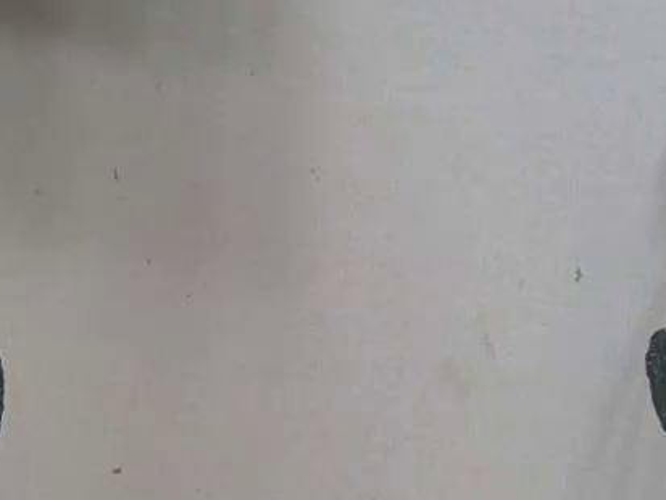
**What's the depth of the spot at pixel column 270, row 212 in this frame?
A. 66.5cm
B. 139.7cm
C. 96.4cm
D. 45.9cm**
D

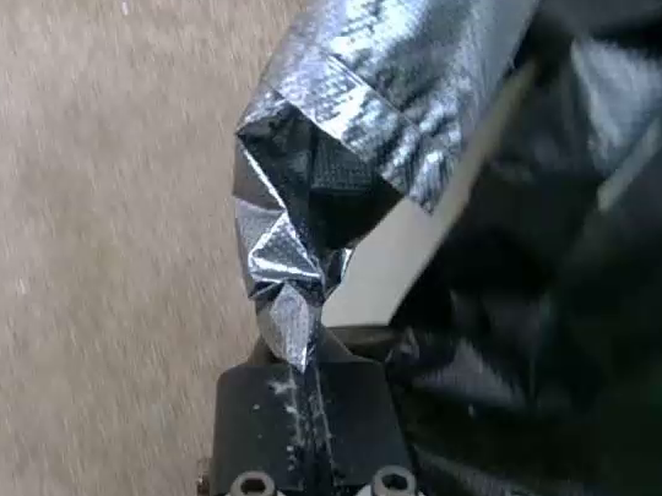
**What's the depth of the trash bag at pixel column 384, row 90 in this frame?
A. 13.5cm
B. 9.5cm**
A

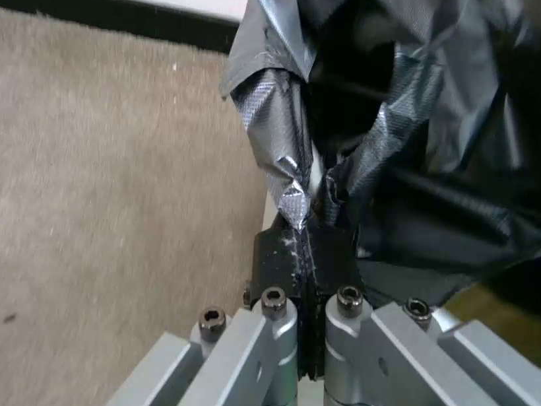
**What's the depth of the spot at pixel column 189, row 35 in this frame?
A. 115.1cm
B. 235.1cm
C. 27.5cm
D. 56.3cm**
D

